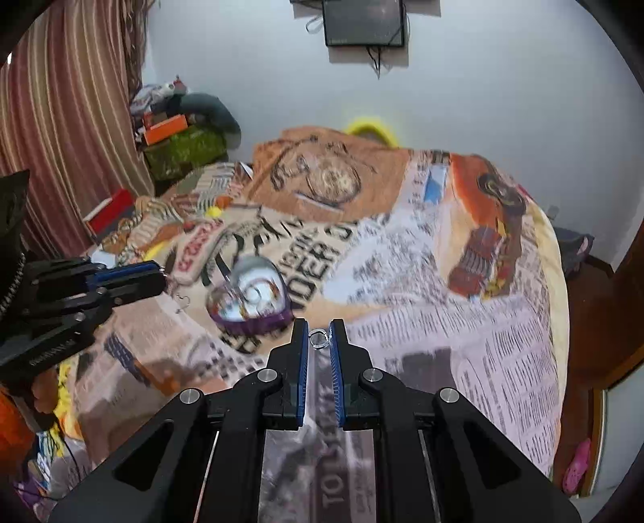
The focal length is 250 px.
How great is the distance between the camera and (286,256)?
1.148 feet

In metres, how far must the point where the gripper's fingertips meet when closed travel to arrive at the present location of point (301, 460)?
0.11

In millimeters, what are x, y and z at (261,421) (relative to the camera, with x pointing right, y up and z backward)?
(-16, -46, -63)

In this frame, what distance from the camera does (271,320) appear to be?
0.853ft

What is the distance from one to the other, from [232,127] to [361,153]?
1.24 meters

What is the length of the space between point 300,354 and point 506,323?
0.27 metres

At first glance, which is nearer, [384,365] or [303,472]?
[303,472]

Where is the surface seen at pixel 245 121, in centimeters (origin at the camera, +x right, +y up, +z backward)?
(-46.3, 97.5, -143.1)

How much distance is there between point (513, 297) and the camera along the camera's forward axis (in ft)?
0.86

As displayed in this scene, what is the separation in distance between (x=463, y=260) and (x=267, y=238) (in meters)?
0.32

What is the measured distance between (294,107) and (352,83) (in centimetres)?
38.4

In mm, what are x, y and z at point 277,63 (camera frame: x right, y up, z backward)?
(-208, 1167, -1071)

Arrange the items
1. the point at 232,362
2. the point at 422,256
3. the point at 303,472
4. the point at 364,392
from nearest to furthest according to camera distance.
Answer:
the point at 364,392 → the point at 303,472 → the point at 232,362 → the point at 422,256

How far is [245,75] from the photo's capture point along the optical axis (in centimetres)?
118.0

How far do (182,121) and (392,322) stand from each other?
61.57 inches

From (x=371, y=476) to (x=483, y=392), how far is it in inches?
5.44

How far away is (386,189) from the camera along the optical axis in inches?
22.47

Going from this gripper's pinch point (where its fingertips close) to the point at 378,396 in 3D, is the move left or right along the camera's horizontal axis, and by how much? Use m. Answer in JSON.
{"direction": "right", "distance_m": 0.020}

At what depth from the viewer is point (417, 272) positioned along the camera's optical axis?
0.937ft

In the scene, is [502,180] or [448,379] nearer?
[448,379]

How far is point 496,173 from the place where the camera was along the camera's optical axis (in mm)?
497

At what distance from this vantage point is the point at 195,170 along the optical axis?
3.522 feet

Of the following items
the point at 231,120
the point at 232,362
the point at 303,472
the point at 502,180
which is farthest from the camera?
the point at 231,120

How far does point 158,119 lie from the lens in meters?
1.11

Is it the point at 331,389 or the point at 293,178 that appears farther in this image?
the point at 293,178

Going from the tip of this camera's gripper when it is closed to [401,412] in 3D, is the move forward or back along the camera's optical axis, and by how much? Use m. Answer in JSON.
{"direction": "back", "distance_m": 0.068}

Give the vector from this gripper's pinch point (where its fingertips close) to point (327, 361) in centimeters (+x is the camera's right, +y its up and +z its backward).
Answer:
(1.1, -4.8, -7.8)
